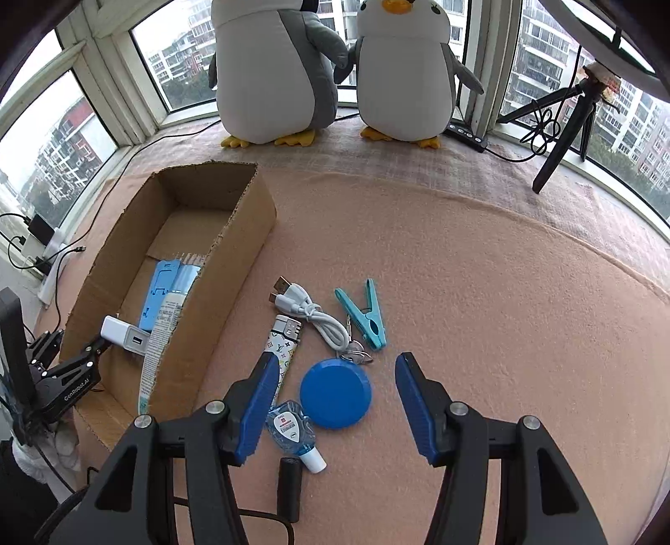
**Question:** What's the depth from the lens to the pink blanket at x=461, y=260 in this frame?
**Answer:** 184 millimetres

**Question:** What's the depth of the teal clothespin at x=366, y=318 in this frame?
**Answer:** 166 millimetres

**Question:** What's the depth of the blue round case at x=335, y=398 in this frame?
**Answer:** 146 millimetres

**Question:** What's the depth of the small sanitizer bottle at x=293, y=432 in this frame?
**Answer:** 136 millimetres

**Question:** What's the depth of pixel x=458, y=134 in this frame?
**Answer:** 246 millimetres

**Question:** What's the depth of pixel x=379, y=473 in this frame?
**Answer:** 126 millimetres

